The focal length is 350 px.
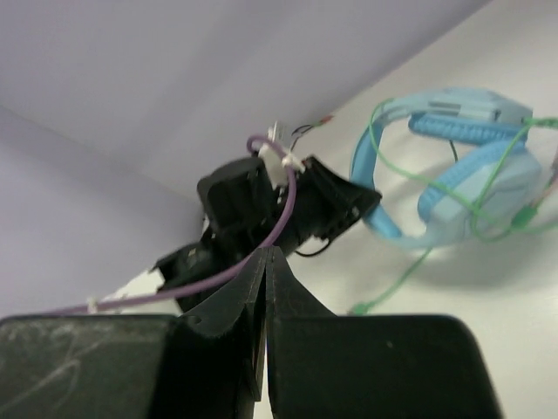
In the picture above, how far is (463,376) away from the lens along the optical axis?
0.097ft

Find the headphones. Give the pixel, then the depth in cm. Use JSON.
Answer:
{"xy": [471, 166], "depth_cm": 29.5}

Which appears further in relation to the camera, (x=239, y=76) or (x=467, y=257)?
(x=239, y=76)

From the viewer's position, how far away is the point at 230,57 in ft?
2.187

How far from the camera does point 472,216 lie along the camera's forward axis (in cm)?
30.1

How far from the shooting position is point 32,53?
0.680 meters

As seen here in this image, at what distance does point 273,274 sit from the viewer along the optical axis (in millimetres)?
109

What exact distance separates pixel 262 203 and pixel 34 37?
64.7cm

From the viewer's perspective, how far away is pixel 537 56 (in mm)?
445

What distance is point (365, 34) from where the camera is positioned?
61.6 cm

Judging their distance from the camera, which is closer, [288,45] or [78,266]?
[288,45]

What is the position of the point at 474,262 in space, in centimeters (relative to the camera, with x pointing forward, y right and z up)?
(39.2, 22.2, -5.7)

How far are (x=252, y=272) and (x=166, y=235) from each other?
0.904m

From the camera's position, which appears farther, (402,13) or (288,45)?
(288,45)

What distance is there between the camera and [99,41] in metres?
0.652

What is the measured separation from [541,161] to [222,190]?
35.8 centimetres

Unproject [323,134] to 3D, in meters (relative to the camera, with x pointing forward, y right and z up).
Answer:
(0.733, 0.092, 0.165)

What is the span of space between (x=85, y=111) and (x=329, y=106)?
56.1 cm
